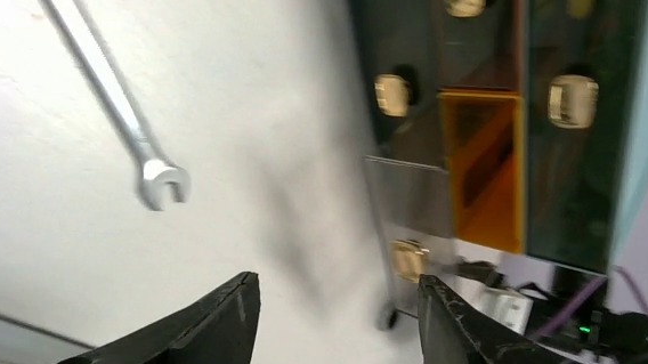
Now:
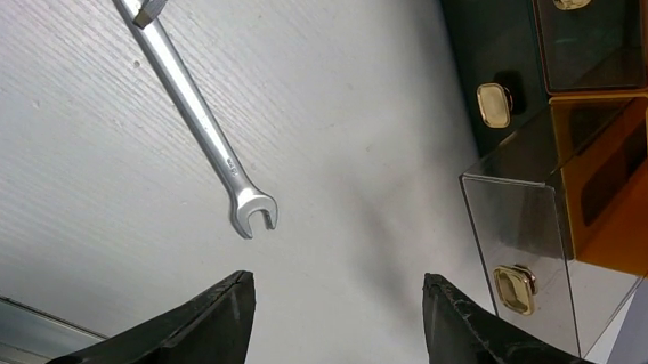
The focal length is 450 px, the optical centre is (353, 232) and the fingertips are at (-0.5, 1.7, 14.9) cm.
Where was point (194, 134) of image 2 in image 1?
[101, 99]
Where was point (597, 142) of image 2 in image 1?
[477, 135]
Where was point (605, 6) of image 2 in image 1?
[486, 17]
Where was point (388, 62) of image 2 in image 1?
[297, 44]
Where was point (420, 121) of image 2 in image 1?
[325, 105]
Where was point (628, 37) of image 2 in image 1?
[501, 47]
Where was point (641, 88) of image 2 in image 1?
[512, 91]
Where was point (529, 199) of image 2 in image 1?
[420, 184]
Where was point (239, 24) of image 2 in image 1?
out of view
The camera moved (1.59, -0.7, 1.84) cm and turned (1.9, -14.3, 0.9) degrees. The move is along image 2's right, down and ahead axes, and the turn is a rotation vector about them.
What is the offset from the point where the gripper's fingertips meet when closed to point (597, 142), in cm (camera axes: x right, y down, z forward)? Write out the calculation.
In image 1: (477, 135)
Lens distortion: small, but there's too little parallax to triangulate reliably
Depth by eye ≈ 28.9 cm
Right of the camera ≈ 15.9 cm
Down from the camera ≈ -5.9 cm
Offset = (right, down, depth) − fingertips = (15.9, -5.9, 28.9) − (-0.5, 1.7, 14.9) = (16.4, -7.6, 14.0) cm
Between the fingers? no
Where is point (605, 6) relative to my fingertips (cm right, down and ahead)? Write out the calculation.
In image 1: (486, 17)
Lens distortion: small, but there's too little parallax to triangulate reliably
Depth by eye ≈ 27.8 cm
Right of the camera ≈ 15.8 cm
Down from the camera ≈ -14.2 cm
Offset = (right, down, depth) − fingertips = (15.8, -14.2, 27.8) − (-0.5, 1.7, 14.9) = (16.3, -15.9, 12.9) cm
Between the fingers? no
